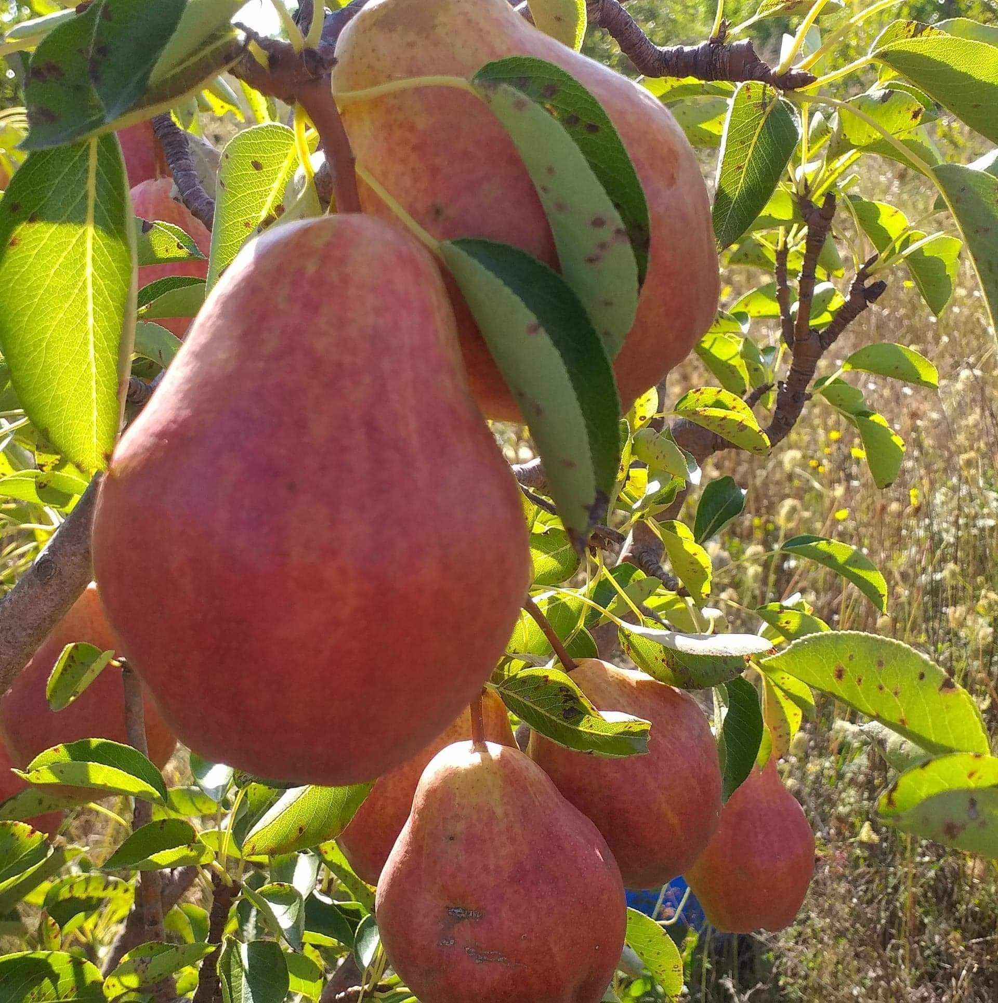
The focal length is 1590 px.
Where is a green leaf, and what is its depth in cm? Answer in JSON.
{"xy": [549, 372], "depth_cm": 29.0}
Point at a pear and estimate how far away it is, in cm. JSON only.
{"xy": [314, 515], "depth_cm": 26.7}
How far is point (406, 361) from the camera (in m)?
0.289
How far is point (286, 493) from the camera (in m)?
0.267
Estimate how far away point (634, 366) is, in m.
0.327
